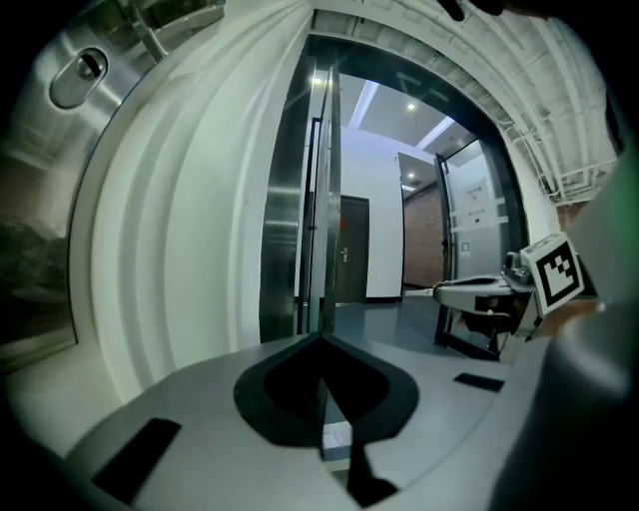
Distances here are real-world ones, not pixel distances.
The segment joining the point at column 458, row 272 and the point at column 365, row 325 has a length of 4.4ft.
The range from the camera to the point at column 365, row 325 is 6.5ft.
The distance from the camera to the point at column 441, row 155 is 4.3ft.
